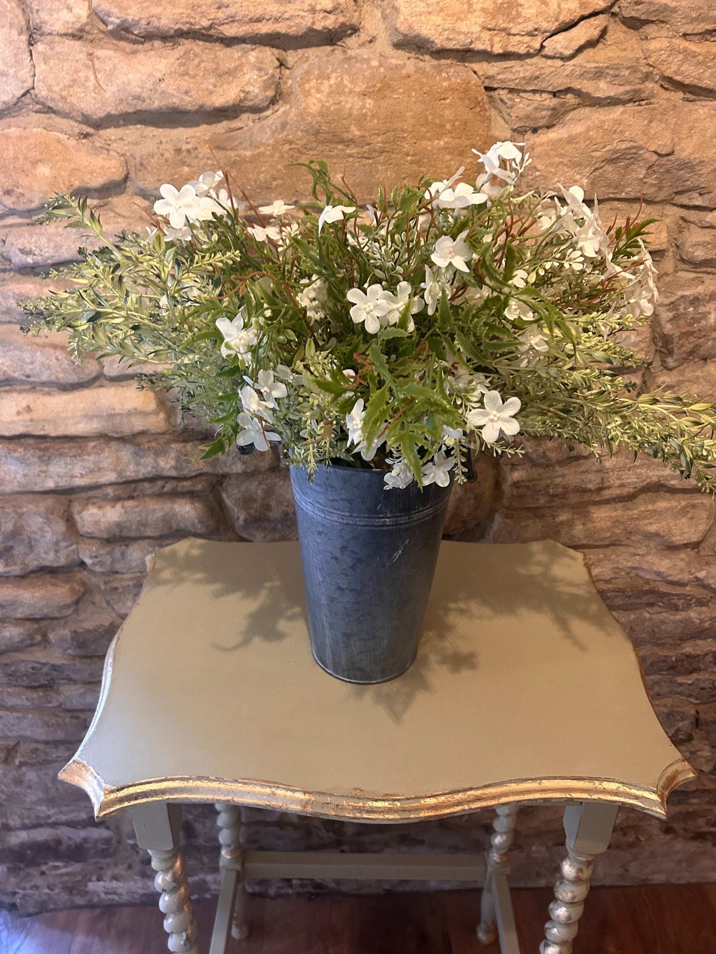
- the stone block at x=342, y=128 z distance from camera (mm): 888
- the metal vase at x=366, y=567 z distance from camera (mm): 746
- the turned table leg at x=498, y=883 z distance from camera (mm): 1154
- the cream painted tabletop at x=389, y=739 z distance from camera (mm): 771
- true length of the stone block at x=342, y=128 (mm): 372
